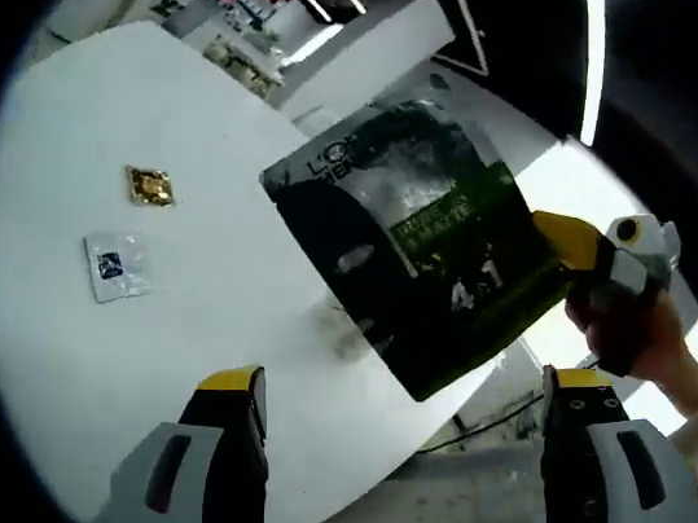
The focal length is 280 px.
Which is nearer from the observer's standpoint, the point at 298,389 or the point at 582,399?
the point at 582,399

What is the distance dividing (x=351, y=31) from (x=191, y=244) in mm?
2945

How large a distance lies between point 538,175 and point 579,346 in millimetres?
1657

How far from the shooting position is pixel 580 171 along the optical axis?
182.3 centimetres

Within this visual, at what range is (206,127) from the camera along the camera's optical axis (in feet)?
1.415

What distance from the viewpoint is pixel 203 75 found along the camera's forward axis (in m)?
0.576

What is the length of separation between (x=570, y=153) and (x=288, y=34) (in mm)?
5781

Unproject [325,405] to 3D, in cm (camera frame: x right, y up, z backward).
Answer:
(-3.0, -15.1, -26.0)

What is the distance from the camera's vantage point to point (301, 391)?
0.251 meters

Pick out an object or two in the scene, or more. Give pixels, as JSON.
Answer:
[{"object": "dark green-and-black pouch", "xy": [407, 238]}, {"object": "gold sachet", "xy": [150, 185]}]

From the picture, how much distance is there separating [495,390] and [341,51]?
134.75 inches

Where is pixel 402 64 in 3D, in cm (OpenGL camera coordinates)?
(47.4, 209.9, -232.9)

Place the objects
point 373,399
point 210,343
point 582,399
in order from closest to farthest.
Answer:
point 582,399, point 210,343, point 373,399

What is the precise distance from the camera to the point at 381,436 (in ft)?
0.917

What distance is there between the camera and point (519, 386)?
5.958 feet

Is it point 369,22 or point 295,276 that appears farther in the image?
point 369,22

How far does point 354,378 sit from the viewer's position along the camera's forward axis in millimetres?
329

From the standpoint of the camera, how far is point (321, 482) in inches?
7.14
